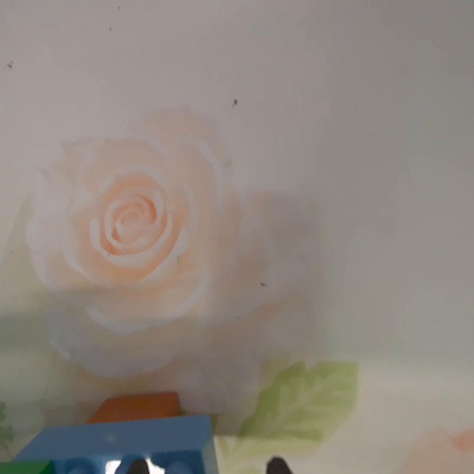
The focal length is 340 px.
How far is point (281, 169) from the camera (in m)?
0.126
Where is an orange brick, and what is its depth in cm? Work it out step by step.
Pixel: (149, 405)
Opposite edges: (96, 411), (179, 403)
Size in pixels = sqrt((179 - 96)^2 + (411 - 403)^2) = 83 px
Real size: about 3.6 cm
Distance from the camera = focal length * real size / size in pixels = 340 * 3.6 / 83 = 14.7 cm
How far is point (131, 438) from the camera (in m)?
0.109
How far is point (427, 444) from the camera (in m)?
0.126
